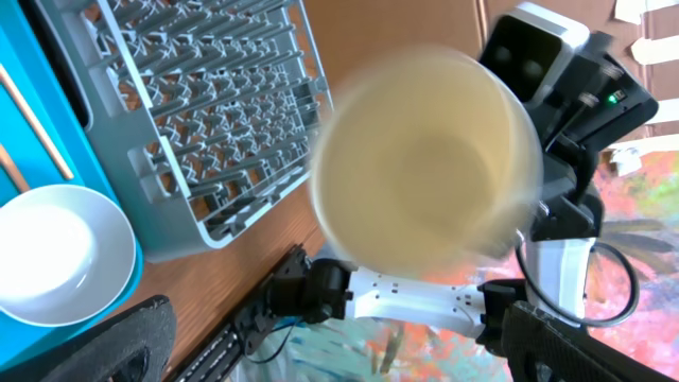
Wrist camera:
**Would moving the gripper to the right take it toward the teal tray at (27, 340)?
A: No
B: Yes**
A

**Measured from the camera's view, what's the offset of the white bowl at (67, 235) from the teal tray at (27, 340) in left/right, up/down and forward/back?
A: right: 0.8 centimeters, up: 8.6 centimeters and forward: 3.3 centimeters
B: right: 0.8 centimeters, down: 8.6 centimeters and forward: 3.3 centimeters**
A

